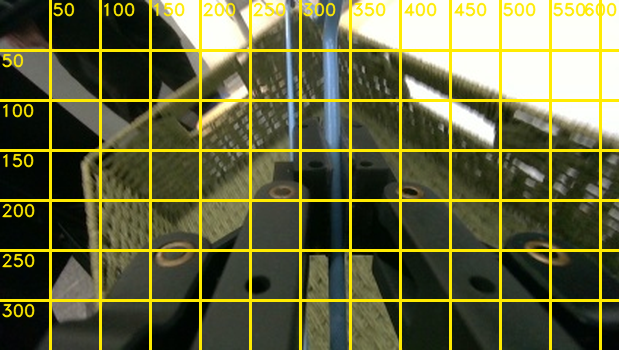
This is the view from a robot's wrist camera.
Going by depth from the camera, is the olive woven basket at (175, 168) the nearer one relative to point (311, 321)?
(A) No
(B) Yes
(A) No
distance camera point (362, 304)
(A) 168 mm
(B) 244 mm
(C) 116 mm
(B) 244 mm
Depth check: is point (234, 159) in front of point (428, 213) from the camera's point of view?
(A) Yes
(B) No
(B) No
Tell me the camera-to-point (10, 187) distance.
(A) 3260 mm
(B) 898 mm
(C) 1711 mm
(B) 898 mm
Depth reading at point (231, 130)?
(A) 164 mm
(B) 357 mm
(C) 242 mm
(B) 357 mm
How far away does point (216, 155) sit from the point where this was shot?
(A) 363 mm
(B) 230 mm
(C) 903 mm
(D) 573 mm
(A) 363 mm
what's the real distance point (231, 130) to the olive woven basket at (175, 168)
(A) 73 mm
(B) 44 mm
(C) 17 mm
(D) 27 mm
(A) 73 mm
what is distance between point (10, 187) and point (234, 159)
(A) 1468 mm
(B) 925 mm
(B) 925 mm
